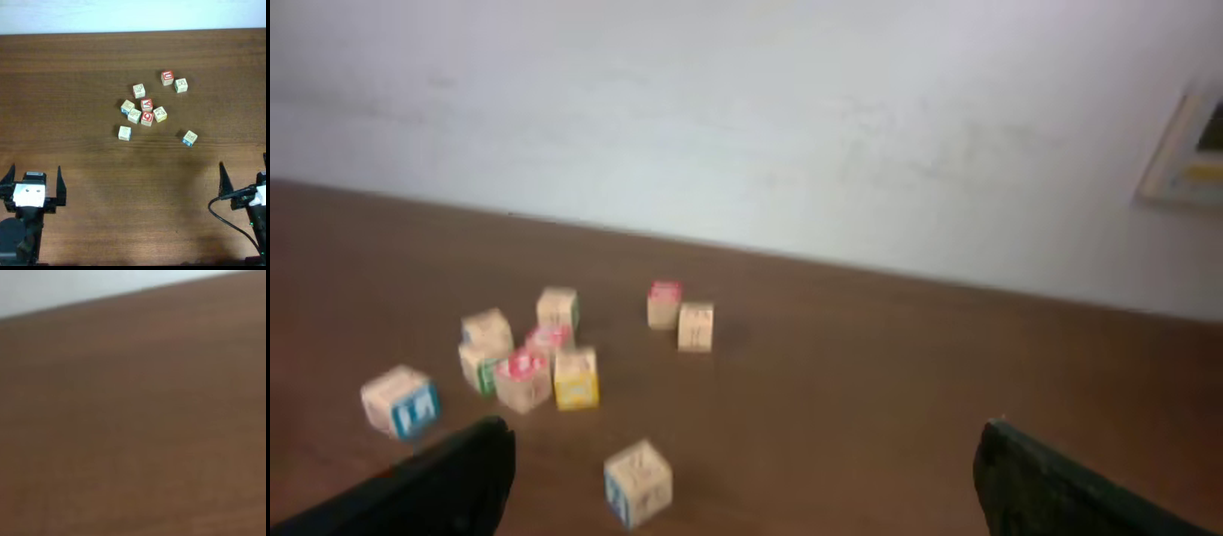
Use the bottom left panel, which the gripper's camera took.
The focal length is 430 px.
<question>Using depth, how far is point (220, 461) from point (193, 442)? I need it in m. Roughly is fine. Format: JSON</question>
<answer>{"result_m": 0.03}</answer>
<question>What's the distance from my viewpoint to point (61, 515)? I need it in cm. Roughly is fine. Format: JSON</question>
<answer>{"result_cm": 34}</answer>
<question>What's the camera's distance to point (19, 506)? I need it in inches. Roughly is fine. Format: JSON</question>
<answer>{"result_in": 14}</answer>
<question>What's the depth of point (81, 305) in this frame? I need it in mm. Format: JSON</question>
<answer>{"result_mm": 623}</answer>
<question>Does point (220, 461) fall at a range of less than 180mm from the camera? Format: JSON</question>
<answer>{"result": false}</answer>
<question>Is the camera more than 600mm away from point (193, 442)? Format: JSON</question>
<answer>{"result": false}</answer>
